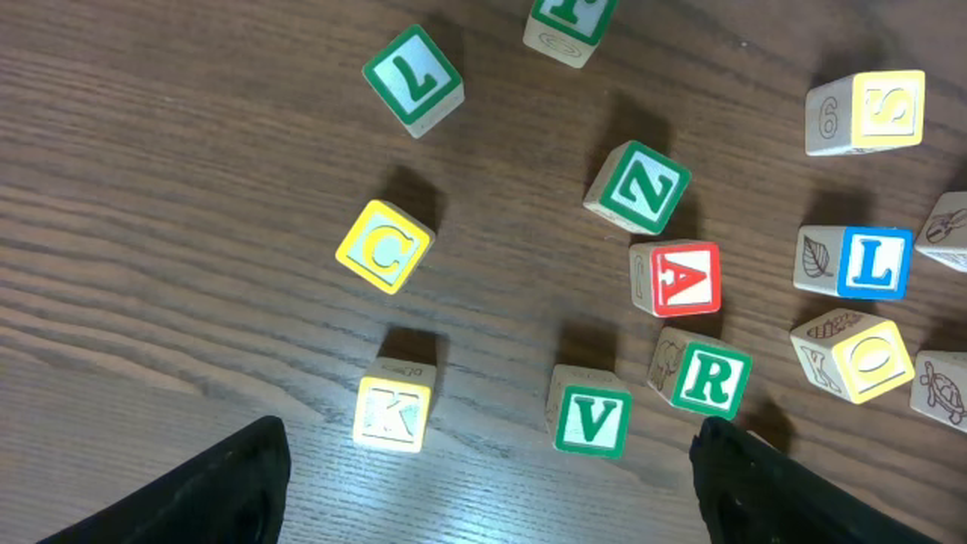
Would sliding the light-wood cube at (848, 345) leftward in the image start closing the horizontal gap to the yellow-faced cube at (387, 242)? yes
If someone meant to list the yellow-faced cube at (387, 242) and the light-wood cube at (848, 345) from left to right but mistakenly went right to left, which would they name first, the yellow-faced cube at (387, 242) or the light-wood cube at (848, 345)? the light-wood cube
